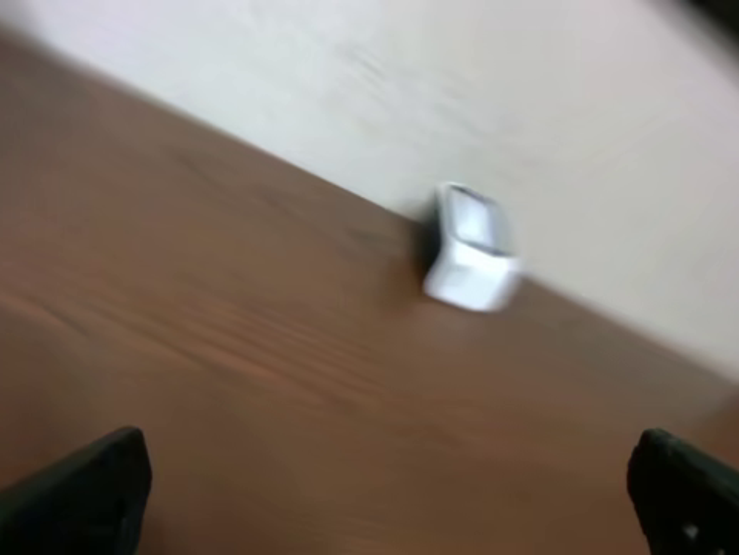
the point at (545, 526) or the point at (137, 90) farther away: the point at (137, 90)
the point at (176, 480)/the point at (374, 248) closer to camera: the point at (176, 480)
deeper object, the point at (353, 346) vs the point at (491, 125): the point at (491, 125)
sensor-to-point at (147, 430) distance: 10.0 inches
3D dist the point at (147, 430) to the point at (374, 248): 12.7 inches
